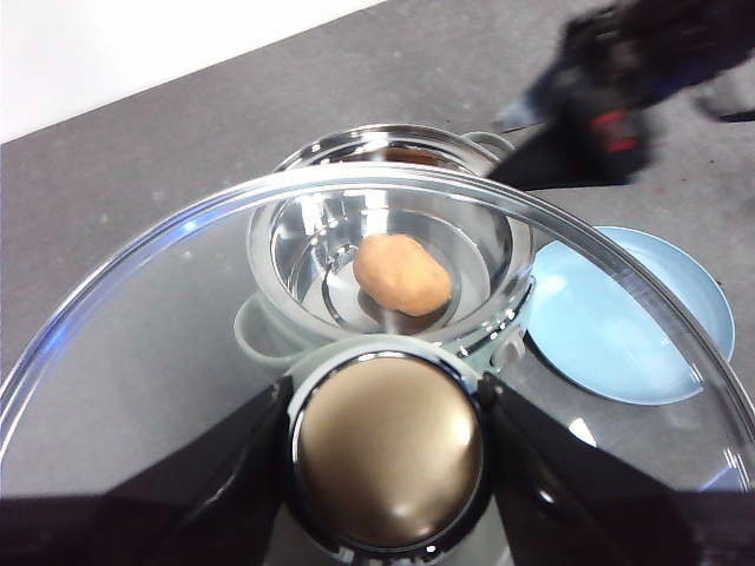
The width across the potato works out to 62 mm.
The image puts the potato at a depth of 458 mm.
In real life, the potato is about 89 mm long.
